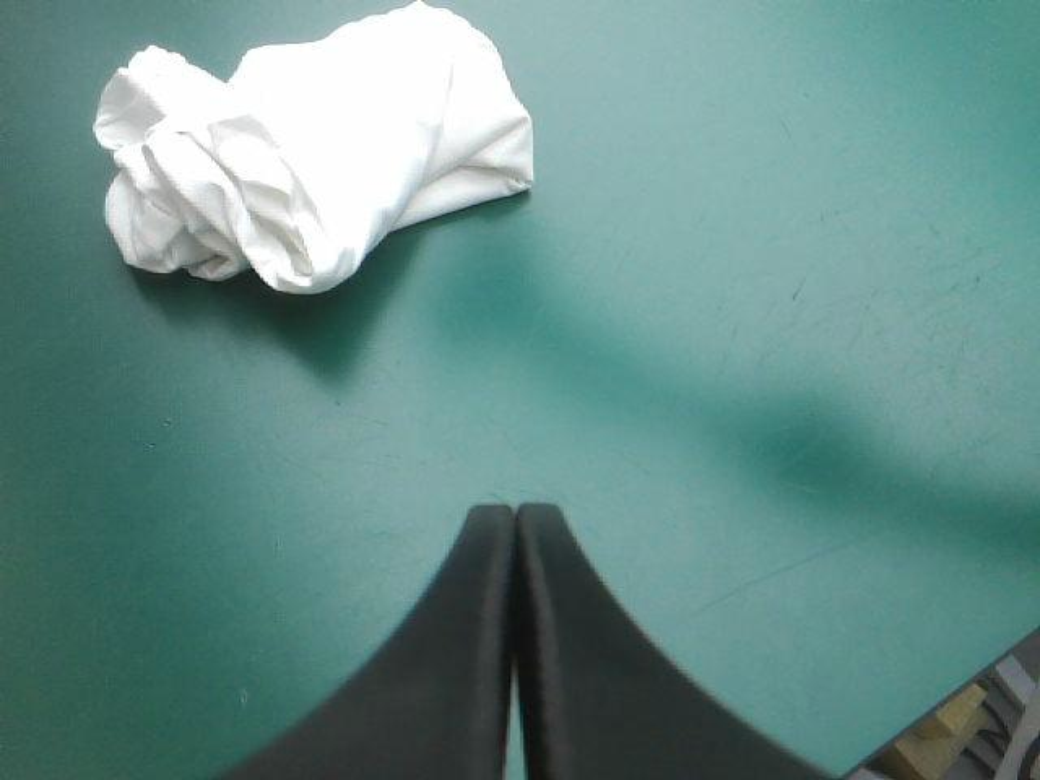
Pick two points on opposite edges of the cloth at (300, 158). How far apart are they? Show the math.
True span ≈ 24.3 cm
Endpoints: (109, 191), (530, 119)
Span in the image = √((530 − 109)² + (191 − 119)²) = 427 px
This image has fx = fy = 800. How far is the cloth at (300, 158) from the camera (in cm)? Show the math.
Distance = focal length × true span / span in the image = 800 × 24.3 / 427 = 45.5 cm
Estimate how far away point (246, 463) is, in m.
0.421
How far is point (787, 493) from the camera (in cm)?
44.2
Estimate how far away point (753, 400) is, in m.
0.466
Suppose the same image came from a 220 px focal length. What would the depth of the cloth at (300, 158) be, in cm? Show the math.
Distance = focal length × true span / span in the image = 220 × 24.3 / 427 = 12.5 cm
